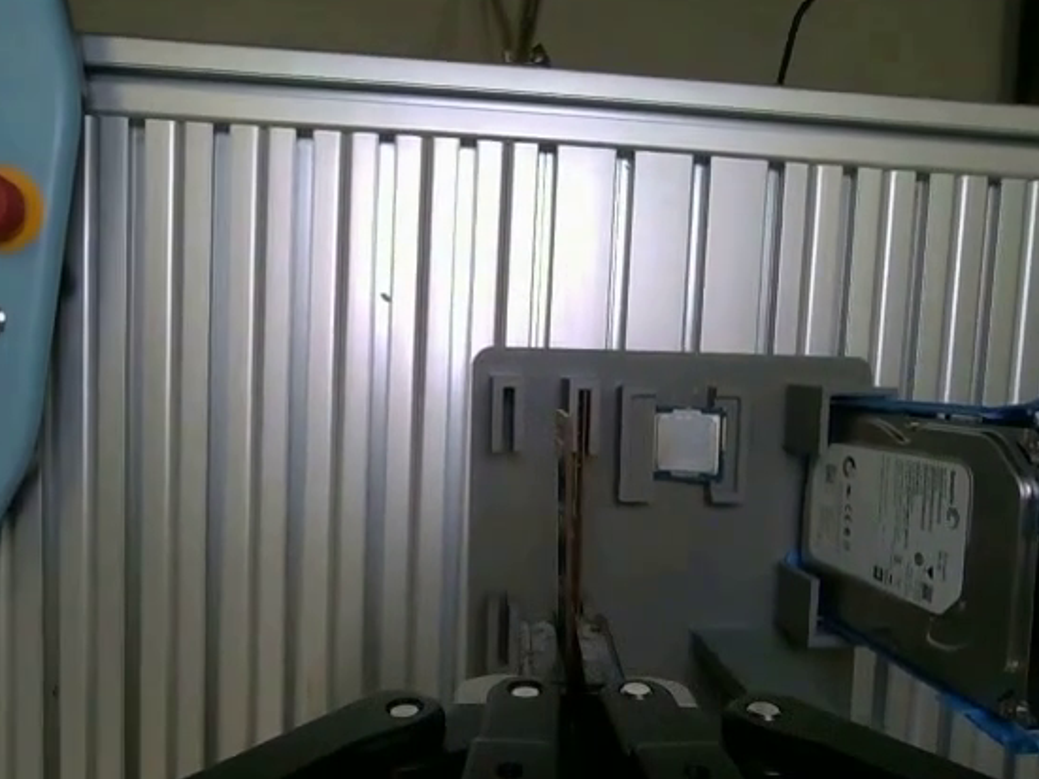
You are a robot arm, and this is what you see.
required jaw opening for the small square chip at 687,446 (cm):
3
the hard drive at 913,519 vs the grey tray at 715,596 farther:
grey tray
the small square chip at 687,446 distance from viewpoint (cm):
37
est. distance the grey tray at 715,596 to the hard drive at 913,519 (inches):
5
